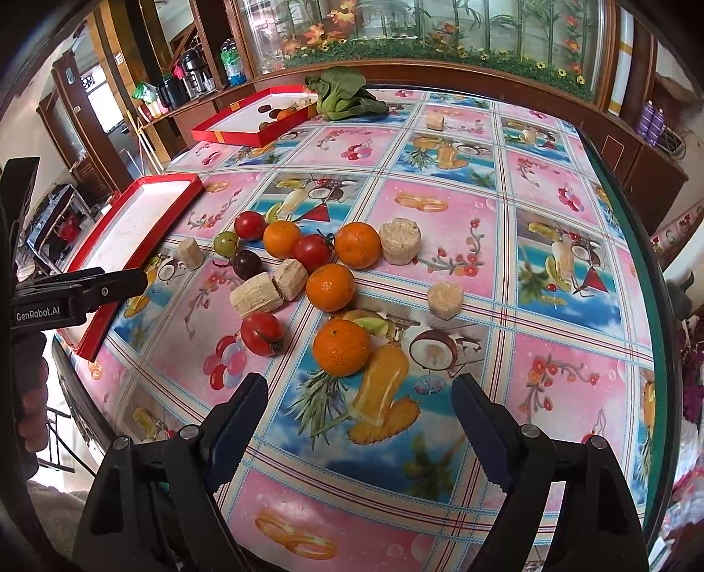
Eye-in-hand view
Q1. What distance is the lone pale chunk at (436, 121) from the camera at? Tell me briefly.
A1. That's 0.334 meters.

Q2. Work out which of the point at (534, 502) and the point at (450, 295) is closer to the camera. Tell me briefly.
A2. Should be the point at (534, 502).

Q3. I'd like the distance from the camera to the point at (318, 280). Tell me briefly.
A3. The point at (318, 280) sits about 0.183 meters away.

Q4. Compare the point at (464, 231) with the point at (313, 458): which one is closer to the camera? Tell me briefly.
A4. Looks like the point at (313, 458).

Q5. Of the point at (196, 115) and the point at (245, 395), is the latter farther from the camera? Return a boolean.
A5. false

